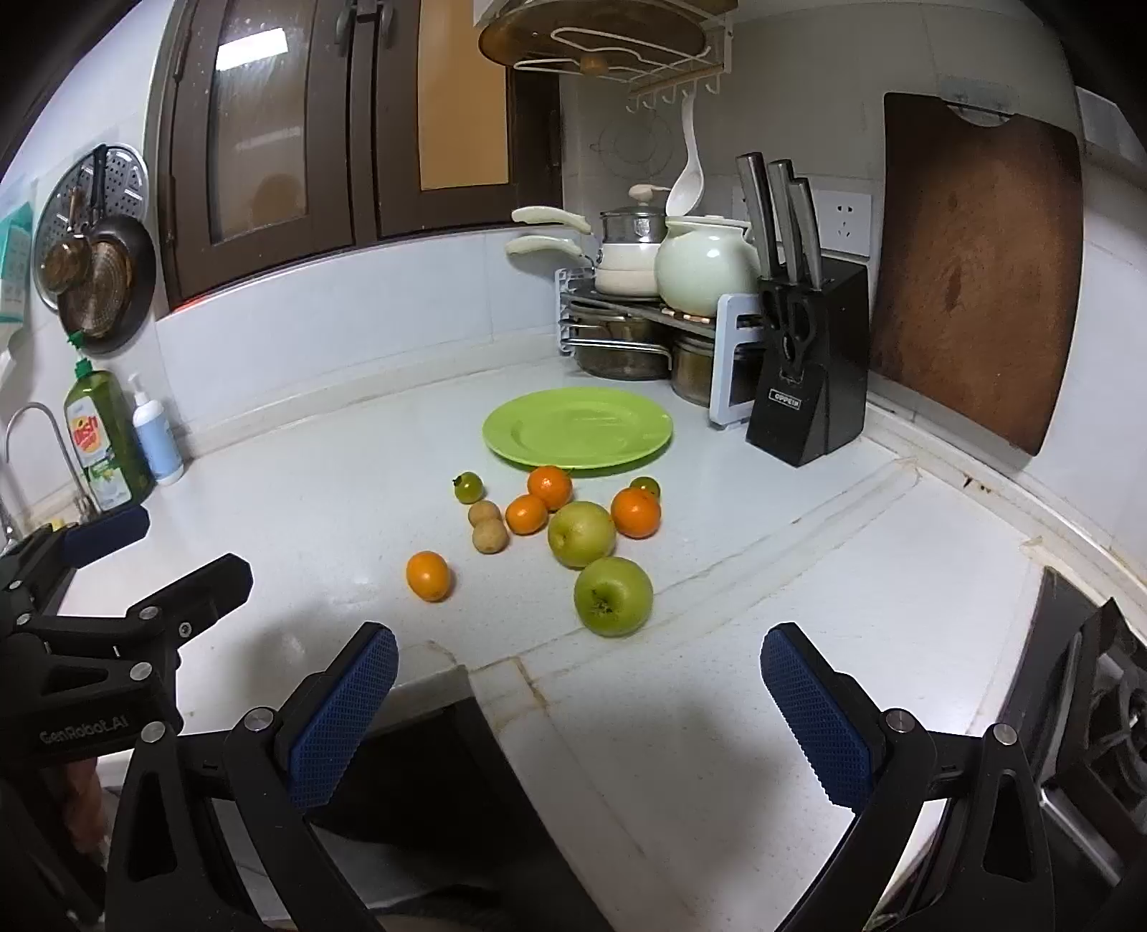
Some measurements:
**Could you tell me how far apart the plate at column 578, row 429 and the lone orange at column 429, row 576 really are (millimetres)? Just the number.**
294

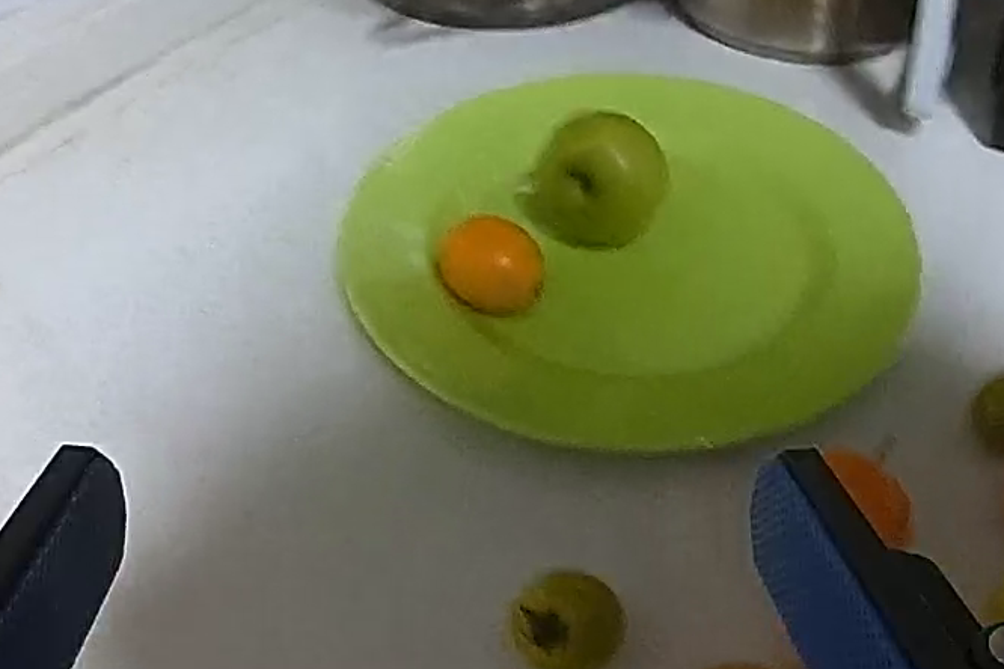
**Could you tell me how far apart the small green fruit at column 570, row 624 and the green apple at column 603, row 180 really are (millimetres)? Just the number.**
171

